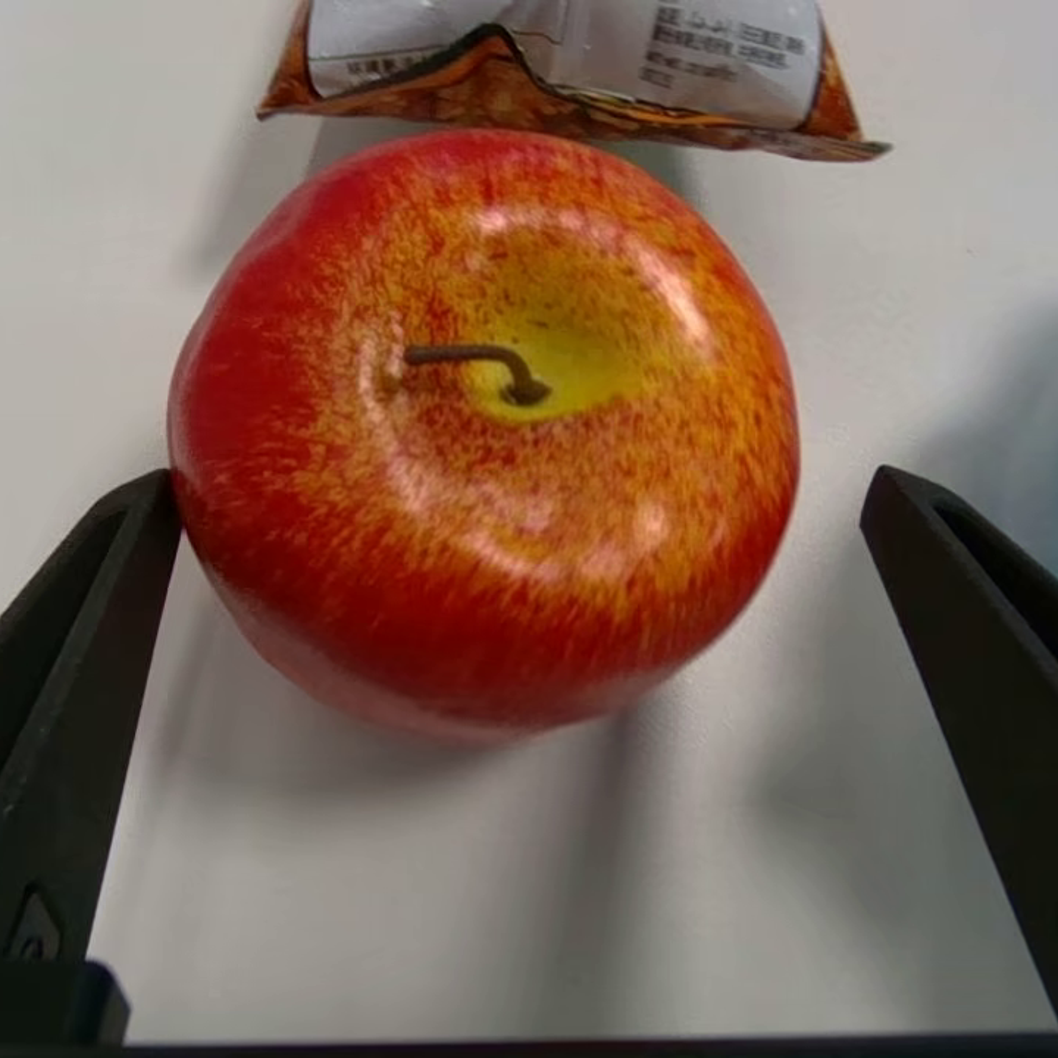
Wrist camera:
Quick check: the apple wider than 5 centimetres? Reply YES or NO.
=> YES.
